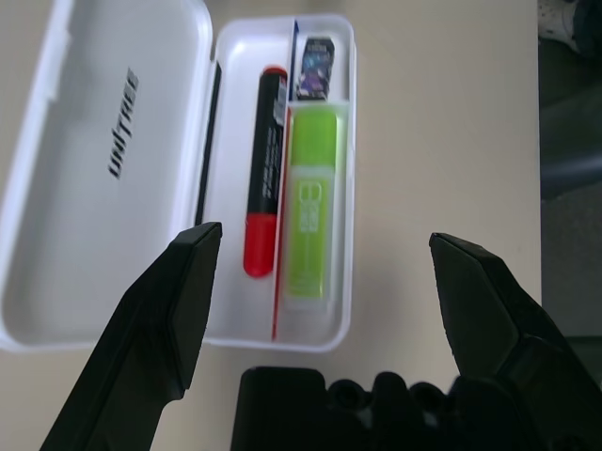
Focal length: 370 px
Of the spot at (489, 328) and the spot at (142, 178), the more remote from the camera is the spot at (142, 178).
Of the spot at (185, 73) and the spot at (104, 266), nearest the camera position is the spot at (104, 266).
The distance from the camera to the spot at (573, 203) is 33 in.
The Euclidean distance from the spot at (573, 203) to the spot at (489, 328) measures 38 in.
The photo places the spot at (408, 117) at a depth of 9 in.
The spot at (536, 32) is at a depth of 9 in.
In the real scene, the spot at (185, 73) and the spot at (104, 266) are separated by 5 in, point to point.
The spot at (408, 117) lies at a distance from the spot at (142, 178) of about 6 in.
